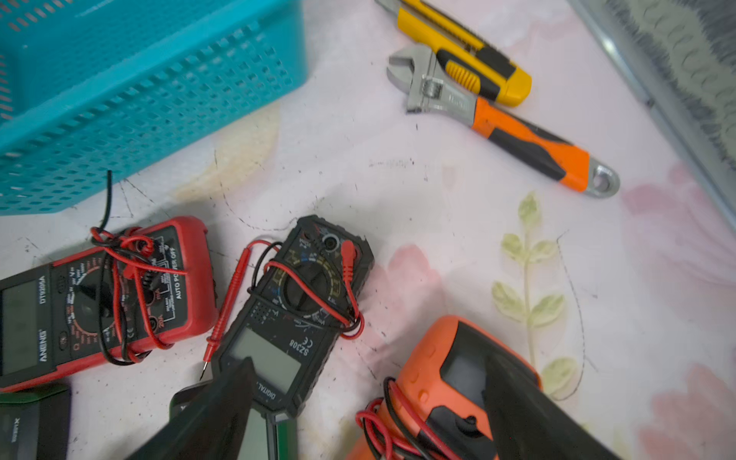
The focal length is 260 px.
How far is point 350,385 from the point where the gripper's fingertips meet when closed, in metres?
0.124

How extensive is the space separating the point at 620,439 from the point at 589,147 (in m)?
0.198

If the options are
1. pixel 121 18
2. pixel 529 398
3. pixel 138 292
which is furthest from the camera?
pixel 121 18

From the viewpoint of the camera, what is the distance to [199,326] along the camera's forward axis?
18.9 cm

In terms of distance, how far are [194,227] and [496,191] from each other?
24.6 cm

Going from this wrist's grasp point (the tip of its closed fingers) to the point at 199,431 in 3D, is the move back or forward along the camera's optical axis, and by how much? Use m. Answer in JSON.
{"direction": "back", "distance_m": 0.027}

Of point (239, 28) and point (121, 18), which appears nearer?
point (239, 28)

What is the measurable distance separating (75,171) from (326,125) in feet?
0.667

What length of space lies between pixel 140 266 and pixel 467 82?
284 millimetres

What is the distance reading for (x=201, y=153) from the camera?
0.247 m

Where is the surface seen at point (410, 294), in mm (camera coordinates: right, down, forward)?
(36, 51, 205)

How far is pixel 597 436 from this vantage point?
17.7 centimetres

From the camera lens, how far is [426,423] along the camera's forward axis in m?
0.147

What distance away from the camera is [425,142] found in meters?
0.224

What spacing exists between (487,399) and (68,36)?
0.469 metres

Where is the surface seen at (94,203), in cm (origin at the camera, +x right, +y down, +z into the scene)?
(-26.6, -2.1, 25.2)

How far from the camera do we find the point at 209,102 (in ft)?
0.659

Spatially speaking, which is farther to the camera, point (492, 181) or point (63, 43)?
point (63, 43)

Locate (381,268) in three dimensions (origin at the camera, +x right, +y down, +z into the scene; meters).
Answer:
(0.014, 0.032, 0.211)

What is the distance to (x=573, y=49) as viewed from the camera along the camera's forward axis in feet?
0.731

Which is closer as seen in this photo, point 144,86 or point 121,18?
point 144,86

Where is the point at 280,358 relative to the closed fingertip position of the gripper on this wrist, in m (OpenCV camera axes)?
(-0.054, 0.027, 0.067)

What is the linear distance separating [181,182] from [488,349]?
286 millimetres

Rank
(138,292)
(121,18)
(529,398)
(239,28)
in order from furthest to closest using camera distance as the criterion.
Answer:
(121,18), (138,292), (239,28), (529,398)

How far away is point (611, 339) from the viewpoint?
0.606ft

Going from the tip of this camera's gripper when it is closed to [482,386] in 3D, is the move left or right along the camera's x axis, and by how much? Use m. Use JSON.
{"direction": "right", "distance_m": 0.067}

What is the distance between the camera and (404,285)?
0.207m
